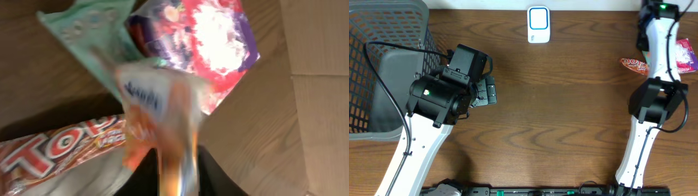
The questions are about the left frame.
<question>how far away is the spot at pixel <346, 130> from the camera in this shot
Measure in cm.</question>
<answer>36.1 centimetres</answer>
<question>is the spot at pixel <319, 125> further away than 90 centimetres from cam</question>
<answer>No</answer>
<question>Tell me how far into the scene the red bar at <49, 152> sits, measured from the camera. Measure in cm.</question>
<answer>14.0 centimetres</answer>
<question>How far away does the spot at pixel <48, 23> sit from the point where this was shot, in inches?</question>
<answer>5.6 inches</answer>
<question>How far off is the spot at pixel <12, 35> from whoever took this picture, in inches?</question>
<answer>5.7 inches</answer>
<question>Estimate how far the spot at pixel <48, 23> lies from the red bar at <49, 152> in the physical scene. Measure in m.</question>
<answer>0.105 metres</answer>
